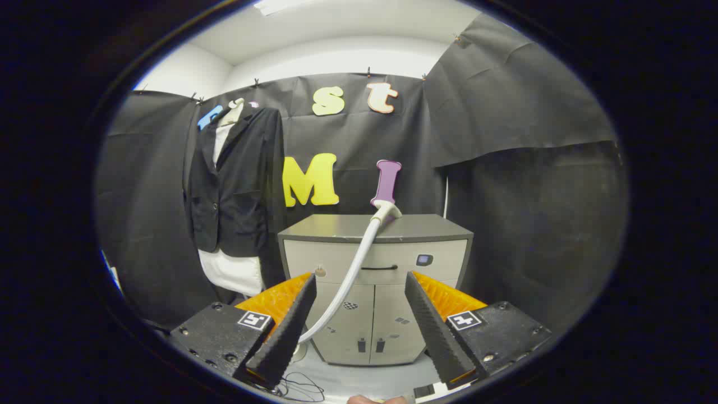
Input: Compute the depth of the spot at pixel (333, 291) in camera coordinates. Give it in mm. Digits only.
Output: 464
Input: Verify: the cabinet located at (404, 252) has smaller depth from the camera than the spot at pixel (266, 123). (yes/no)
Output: yes
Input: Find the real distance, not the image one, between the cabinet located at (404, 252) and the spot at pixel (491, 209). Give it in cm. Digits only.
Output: 43.4
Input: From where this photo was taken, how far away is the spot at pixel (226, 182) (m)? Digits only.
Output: 0.477
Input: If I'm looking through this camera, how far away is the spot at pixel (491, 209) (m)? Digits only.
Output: 0.574
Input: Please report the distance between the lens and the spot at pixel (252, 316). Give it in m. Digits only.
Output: 0.062
